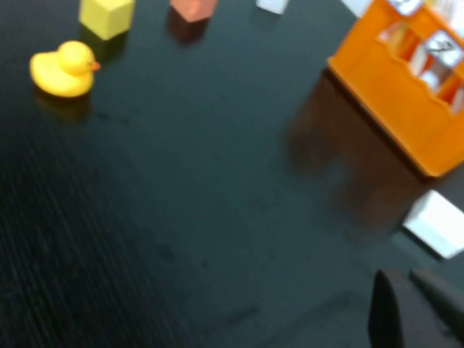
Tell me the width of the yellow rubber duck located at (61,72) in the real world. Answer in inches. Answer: About 2.0 inches, judging by the image.
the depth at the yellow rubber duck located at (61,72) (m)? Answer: Approximately 0.368 metres.
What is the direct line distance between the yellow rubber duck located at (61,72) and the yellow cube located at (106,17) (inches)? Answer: Somewhere around 3.3 inches.
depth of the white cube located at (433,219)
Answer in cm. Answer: 43.2 centimetres from the camera.
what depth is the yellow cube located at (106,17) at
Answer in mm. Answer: The camera is 417 millimetres from the yellow cube located at (106,17).
